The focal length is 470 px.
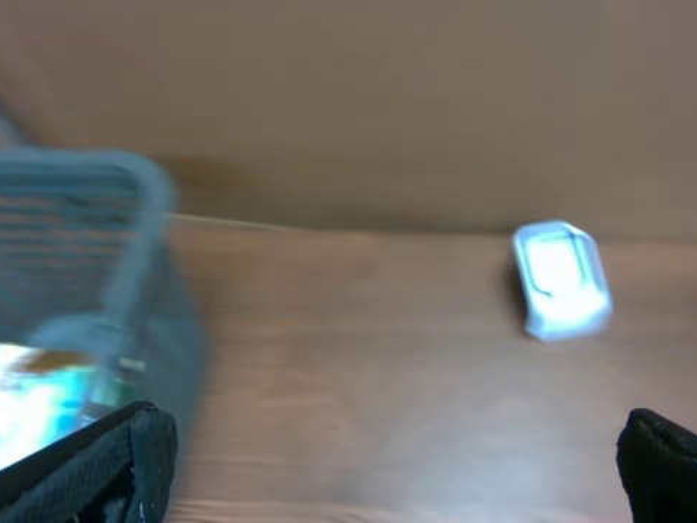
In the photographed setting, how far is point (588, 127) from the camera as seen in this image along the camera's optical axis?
1.737 feet

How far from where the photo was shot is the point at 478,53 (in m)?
0.477

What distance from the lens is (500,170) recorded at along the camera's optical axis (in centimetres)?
60.2

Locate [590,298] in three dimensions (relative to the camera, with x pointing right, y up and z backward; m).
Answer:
(0.299, -0.046, -0.556)

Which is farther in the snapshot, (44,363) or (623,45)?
(44,363)

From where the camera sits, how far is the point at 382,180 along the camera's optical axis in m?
0.647

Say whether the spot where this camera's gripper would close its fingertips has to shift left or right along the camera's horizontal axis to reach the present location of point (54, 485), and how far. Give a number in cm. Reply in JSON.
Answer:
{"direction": "left", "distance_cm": 4.9}

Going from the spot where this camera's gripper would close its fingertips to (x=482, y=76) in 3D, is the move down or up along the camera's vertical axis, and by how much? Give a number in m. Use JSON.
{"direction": "up", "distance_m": 0.234}

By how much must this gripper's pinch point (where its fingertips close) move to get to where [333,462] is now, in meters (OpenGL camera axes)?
(-0.024, -0.194, -0.443)

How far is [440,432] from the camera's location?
545 millimetres

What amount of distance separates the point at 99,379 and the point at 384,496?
330mm

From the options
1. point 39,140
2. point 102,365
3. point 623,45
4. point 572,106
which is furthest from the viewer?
point 39,140

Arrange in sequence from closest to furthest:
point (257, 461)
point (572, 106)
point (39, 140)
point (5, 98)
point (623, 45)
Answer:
point (623, 45)
point (572, 106)
point (257, 461)
point (5, 98)
point (39, 140)

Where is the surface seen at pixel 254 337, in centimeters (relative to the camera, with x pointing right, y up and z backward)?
(-12.2, -10.1, -63.6)

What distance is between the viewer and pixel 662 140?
0.528 meters

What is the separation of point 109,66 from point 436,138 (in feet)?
1.272

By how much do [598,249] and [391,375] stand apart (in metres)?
0.368

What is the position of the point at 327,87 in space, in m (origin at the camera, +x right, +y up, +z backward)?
(-0.023, 0.197, -0.540)

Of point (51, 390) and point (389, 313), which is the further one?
point (389, 313)

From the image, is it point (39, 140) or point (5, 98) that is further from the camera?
point (39, 140)

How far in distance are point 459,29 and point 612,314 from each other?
1.375 ft

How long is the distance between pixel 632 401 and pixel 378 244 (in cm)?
39.5

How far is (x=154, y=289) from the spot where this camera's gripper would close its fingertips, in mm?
357

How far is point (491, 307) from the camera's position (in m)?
0.632

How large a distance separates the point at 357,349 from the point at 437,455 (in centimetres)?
16.3

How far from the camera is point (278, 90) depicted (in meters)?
0.554

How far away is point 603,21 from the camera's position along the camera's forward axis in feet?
1.417
